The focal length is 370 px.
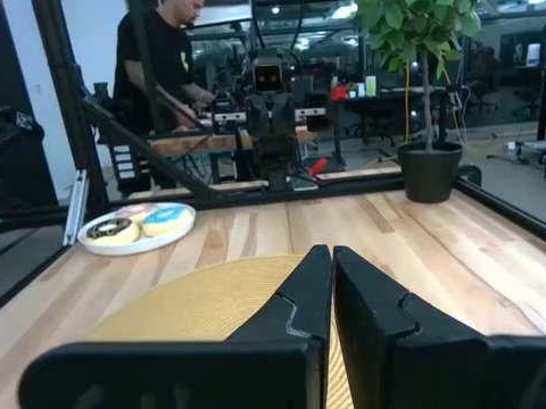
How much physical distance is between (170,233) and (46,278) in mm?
179

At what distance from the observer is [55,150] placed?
3.44 metres

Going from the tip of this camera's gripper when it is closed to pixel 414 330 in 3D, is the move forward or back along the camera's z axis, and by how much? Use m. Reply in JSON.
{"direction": "back", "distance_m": 0.048}

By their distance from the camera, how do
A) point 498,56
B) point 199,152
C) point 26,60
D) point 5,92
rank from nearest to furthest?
point 199,152, point 5,92, point 26,60, point 498,56

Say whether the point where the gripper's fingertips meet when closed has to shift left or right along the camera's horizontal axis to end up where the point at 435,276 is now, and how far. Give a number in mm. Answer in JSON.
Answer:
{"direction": "right", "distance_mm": 178}

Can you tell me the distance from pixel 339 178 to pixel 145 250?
43.2 centimetres

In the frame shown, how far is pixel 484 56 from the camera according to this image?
15.295 ft

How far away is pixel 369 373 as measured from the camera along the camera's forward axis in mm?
75

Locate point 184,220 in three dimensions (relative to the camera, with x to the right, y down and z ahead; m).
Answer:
(-0.148, 0.028, 0.641)

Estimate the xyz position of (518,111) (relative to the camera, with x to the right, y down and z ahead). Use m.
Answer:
(3.323, -1.258, 4.714)

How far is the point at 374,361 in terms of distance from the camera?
7.0cm

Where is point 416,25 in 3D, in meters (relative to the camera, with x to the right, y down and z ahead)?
(0.223, -0.277, 0.550)

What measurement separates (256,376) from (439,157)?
26.27 inches

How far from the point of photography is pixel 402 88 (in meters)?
4.46

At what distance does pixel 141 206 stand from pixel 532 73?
5.55m

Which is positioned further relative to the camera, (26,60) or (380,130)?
(380,130)

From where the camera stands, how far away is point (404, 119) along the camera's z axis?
4785 millimetres

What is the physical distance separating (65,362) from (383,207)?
0.68 metres

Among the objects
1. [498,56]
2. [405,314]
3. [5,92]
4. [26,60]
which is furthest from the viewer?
[498,56]

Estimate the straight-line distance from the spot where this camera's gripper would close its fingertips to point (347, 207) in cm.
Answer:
60.1

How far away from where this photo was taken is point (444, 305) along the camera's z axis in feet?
1.26

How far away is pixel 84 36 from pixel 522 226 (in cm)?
395.8

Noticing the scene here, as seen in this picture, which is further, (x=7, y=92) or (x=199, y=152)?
(x=7, y=92)

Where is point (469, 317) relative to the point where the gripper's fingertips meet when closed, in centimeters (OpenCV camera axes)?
(17.9, 9.7, 25.0)

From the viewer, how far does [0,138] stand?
2.536 ft

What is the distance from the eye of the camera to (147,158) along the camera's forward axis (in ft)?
2.41

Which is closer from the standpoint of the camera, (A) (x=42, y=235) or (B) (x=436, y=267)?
(B) (x=436, y=267)
